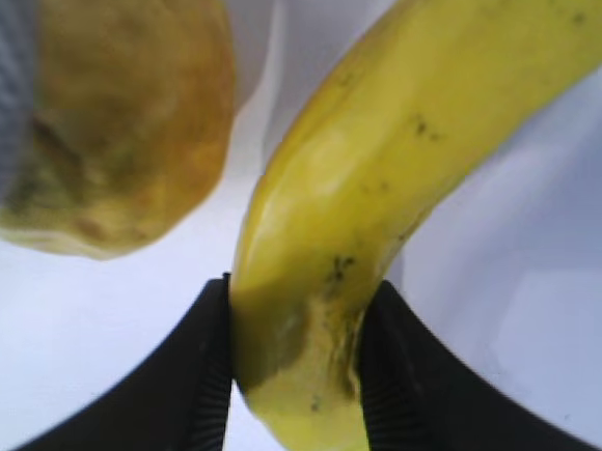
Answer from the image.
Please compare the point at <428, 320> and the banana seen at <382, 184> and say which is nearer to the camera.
The banana seen at <382, 184> is nearer the lens.
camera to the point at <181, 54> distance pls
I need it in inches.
The point at <181, 54> sits about 3.8 in away.
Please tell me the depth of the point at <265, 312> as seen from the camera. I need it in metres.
About 0.098 m from the camera.
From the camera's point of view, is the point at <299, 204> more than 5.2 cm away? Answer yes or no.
yes
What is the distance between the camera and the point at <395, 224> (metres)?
Around 0.092 m.
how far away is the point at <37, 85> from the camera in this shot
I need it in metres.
It's about 0.073 m away.
